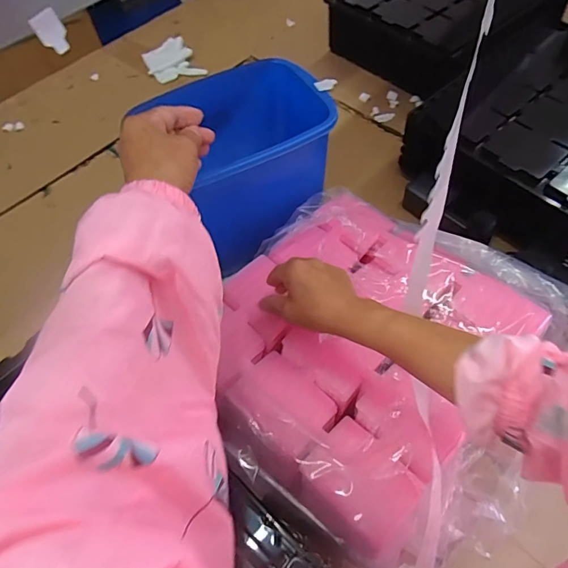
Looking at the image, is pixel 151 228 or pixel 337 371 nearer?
pixel 151 228

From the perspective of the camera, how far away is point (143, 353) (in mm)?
262

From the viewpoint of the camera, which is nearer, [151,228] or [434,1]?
[151,228]

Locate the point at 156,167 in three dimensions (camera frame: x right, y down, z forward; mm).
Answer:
(-92, -85, 313)

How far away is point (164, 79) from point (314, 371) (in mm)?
831

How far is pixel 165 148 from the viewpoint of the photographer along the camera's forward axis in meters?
0.33

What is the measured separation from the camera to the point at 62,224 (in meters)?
0.79

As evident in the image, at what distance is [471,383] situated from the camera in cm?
30.9

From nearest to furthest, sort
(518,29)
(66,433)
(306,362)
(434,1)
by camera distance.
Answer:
(66,433)
(306,362)
(518,29)
(434,1)

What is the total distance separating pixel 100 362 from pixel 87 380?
0.49 inches

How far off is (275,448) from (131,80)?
36.22 inches

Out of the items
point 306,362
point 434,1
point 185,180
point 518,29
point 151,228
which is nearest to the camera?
point 151,228

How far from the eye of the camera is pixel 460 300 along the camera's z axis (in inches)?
19.30

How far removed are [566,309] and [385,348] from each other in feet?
0.92

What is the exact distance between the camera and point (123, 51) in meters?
1.06

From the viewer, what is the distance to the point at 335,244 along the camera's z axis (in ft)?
1.81

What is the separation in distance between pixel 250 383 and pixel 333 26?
835 millimetres

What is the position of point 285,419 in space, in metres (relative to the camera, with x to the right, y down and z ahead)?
(0.001, 0.133, 0.423)

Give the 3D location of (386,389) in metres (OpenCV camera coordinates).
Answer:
(0.104, 0.106, 0.435)

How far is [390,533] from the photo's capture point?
1.243 feet

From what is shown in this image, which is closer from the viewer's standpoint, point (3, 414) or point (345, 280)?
point (3, 414)

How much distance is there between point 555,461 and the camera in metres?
0.28

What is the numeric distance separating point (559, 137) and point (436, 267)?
0.32 meters
